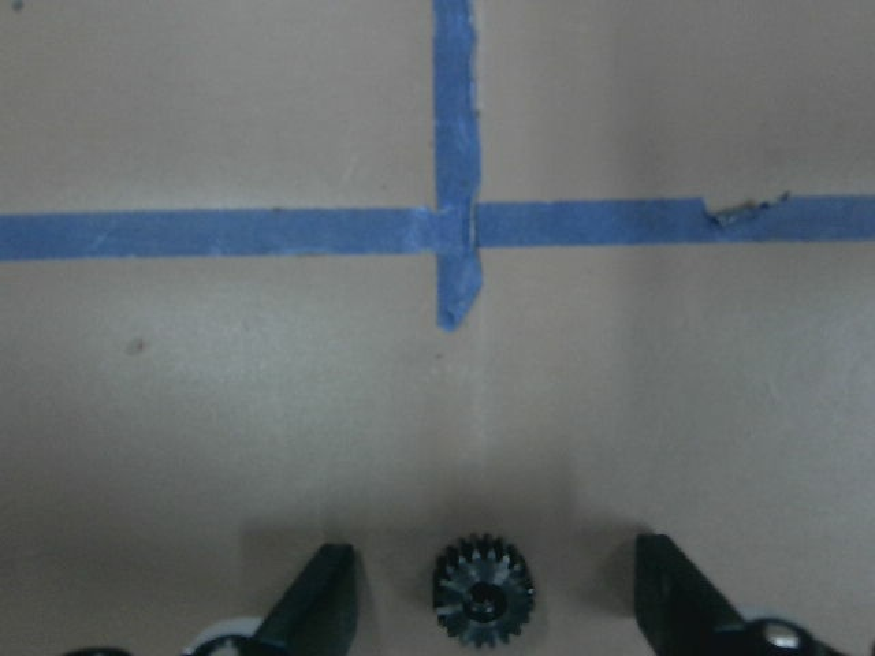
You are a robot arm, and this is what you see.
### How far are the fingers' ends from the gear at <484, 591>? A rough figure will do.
Estimated at 2 centimetres.

